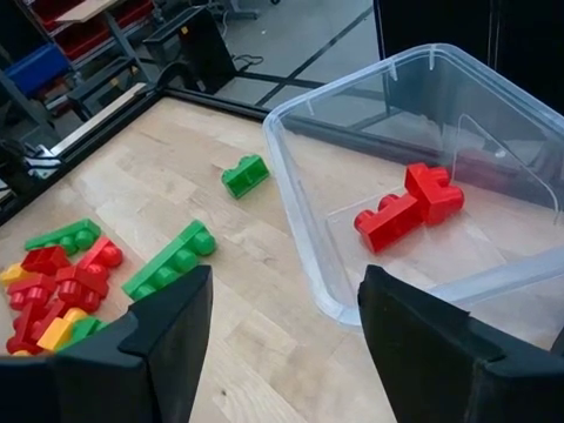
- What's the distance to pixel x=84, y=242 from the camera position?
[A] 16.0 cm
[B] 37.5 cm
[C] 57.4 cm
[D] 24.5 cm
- [C] 57.4 cm
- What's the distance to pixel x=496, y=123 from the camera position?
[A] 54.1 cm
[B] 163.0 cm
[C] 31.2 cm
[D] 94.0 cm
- [C] 31.2 cm
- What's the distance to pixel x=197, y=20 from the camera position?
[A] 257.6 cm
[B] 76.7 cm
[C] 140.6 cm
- [A] 257.6 cm
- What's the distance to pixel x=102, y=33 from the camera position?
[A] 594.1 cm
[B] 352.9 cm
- [B] 352.9 cm
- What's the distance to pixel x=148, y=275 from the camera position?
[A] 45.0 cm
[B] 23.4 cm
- [A] 45.0 cm
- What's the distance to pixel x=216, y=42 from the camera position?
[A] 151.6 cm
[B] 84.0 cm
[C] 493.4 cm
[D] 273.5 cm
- [D] 273.5 cm
